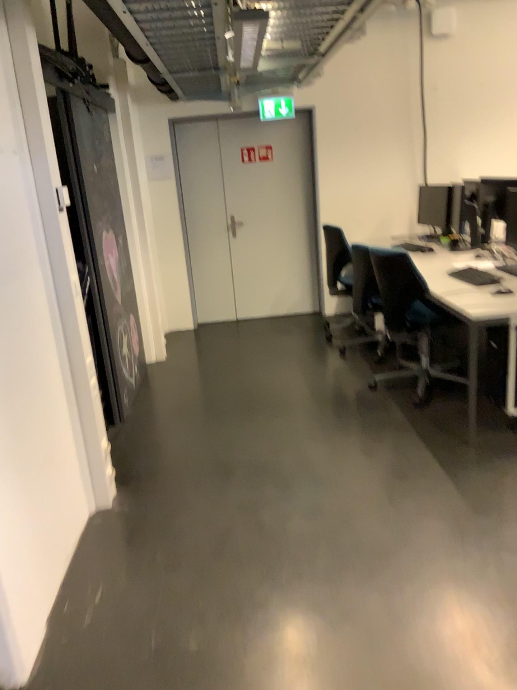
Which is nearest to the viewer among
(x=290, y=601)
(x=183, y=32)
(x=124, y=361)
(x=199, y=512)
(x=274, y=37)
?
(x=290, y=601)

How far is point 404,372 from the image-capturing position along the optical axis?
3.97 meters

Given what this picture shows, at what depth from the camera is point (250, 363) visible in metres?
4.57

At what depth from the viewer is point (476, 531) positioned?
2377 millimetres

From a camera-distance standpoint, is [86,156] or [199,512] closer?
[199,512]

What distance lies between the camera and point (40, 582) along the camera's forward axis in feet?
6.92

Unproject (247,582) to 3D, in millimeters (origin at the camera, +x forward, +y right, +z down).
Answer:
(2203, -37, 934)

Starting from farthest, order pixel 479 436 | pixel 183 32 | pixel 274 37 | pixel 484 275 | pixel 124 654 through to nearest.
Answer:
1. pixel 484 275
2. pixel 274 37
3. pixel 479 436
4. pixel 183 32
5. pixel 124 654

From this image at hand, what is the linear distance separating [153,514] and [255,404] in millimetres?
1281

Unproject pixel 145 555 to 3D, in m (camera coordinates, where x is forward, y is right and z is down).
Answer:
(2.41, -0.47, 0.91)

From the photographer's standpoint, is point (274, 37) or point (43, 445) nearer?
point (43, 445)

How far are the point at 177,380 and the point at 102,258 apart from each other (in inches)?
42.8

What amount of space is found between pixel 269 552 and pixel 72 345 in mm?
1256

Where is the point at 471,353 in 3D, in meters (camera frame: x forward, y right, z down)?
(2.98, 1.10, 0.08)

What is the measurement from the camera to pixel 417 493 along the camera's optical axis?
268cm

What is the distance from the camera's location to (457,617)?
1956mm

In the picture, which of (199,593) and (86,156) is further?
(86,156)

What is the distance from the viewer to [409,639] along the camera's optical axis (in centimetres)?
189

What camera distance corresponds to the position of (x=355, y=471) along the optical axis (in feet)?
9.53

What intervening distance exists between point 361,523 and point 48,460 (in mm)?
1330

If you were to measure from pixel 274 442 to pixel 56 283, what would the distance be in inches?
59.1

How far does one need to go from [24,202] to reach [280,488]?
172 centimetres

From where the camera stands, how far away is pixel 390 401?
369 centimetres
